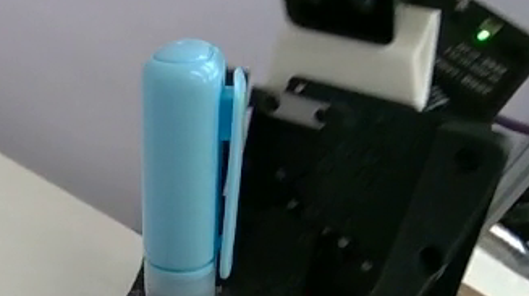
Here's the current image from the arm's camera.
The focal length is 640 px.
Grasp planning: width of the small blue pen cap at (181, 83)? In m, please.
about 0.012 metres
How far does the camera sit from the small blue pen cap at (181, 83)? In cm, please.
about 9.6 centimetres
